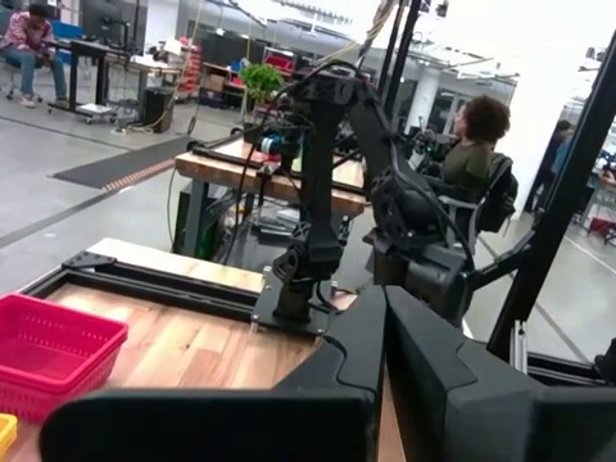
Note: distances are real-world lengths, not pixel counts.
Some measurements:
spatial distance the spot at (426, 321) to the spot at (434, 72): 5.08 metres
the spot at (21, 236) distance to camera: 2.61 metres
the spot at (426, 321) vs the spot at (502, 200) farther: The spot at (502, 200)
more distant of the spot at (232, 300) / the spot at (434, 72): The spot at (434, 72)
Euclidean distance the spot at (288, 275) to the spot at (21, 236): 2.53 metres
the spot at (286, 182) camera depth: 1.76 metres
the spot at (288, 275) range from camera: 0.68 metres
